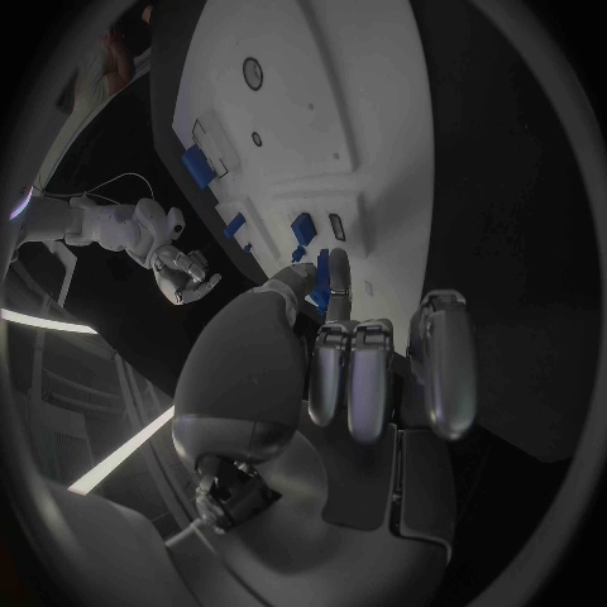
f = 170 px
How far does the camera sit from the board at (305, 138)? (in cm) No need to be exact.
10 cm

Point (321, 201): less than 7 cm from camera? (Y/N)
N

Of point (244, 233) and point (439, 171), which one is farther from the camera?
point (244, 233)

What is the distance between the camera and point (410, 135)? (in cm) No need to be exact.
6 cm

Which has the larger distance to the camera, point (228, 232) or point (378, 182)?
point (228, 232)

